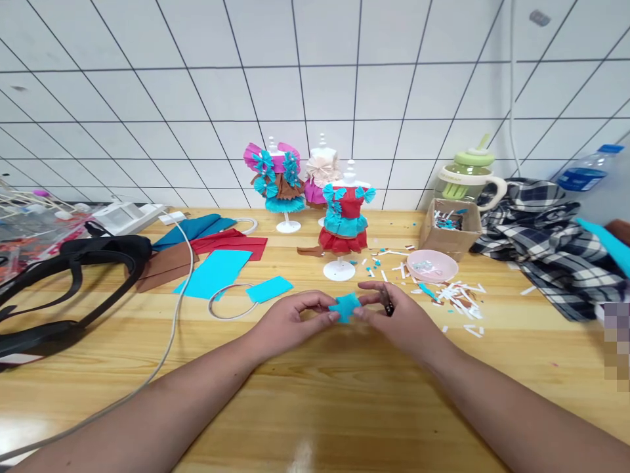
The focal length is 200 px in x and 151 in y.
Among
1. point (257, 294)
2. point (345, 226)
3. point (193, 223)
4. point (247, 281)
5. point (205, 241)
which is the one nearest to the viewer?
point (345, 226)

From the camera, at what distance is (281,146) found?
0.415 metres

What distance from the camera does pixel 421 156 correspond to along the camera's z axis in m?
0.457

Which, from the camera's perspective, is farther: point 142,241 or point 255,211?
point 255,211

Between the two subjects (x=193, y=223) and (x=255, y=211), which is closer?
(x=193, y=223)

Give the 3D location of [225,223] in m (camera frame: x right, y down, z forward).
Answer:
(-0.233, -0.046, 0.568)

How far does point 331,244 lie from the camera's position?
0.989 ft

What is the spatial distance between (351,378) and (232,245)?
39.1 cm

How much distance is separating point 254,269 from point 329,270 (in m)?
0.153

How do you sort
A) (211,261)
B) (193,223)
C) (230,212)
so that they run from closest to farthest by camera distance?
(211,261)
(193,223)
(230,212)

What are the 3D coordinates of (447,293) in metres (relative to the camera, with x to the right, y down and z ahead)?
(0.231, 0.131, 0.334)

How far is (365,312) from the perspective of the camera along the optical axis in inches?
9.95

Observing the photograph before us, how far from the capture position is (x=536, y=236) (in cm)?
31.4

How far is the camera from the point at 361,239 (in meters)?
0.294

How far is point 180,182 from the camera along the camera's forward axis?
2.007ft

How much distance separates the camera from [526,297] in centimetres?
31.3

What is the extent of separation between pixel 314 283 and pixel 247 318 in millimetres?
129

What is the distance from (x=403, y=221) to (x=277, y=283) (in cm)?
38.5

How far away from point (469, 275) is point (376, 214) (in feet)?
1.025

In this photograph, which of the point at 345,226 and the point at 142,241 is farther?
the point at 142,241

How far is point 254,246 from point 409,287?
0.346 metres

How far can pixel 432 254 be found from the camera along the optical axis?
0.384 metres

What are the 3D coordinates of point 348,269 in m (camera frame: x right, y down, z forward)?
(0.067, 0.086, 0.397)
